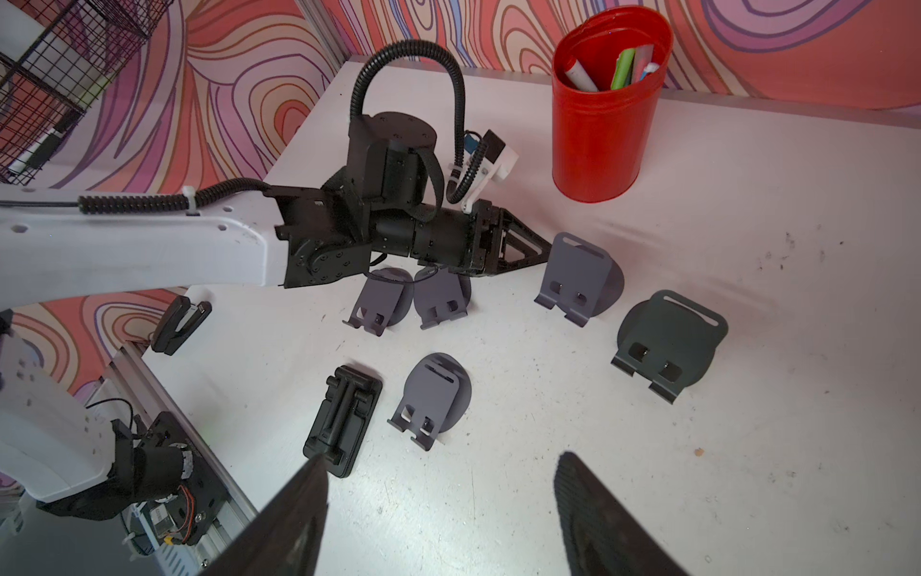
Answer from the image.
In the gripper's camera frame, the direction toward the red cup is up.
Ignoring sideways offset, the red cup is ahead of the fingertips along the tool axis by 29.1 centimeters.
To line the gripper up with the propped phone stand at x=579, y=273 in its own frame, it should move 13.5 centimeters right and 4.7 centimeters down.
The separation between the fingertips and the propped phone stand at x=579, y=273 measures 27.8 centimeters.
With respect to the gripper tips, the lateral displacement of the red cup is 15.7 centimeters right.
